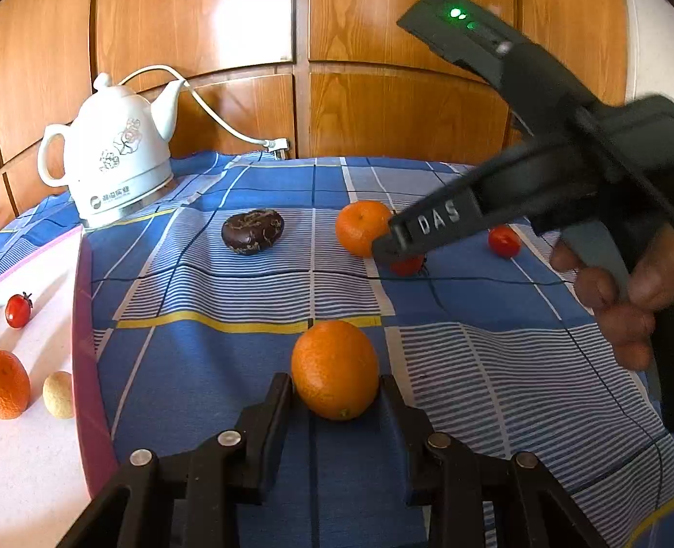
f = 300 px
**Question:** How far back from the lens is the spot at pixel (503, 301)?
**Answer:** It's about 179mm away.

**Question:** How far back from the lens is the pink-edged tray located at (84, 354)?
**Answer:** It's about 106mm away.

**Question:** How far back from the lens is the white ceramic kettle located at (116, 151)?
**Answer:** It's about 249mm away.

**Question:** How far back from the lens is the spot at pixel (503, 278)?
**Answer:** It's about 202mm away.

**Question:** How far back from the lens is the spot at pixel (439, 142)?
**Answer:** It's about 475mm away.

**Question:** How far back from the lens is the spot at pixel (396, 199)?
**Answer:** It's about 309mm away.

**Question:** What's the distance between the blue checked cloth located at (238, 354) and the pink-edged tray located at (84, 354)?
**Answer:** My estimate is 85mm.

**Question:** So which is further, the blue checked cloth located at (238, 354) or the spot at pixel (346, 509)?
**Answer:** Looks like the blue checked cloth located at (238, 354).

